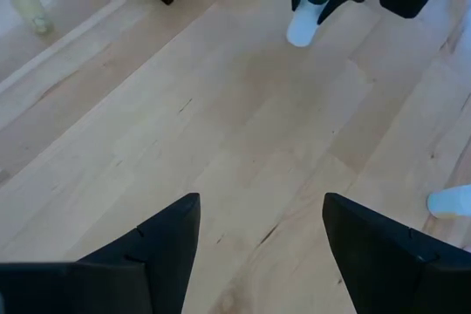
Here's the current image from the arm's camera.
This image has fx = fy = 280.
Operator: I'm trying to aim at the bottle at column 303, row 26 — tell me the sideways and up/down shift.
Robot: right by 7.3 cm, up by 9.1 cm
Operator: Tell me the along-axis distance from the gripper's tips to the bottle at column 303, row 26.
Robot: ~28.1 cm
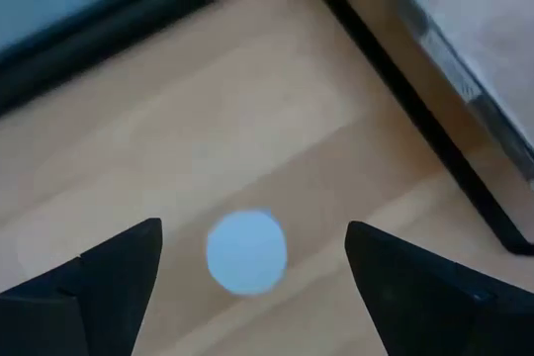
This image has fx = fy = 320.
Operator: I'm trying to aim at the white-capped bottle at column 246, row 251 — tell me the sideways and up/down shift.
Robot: left by 0.4 cm, down by 0.1 cm
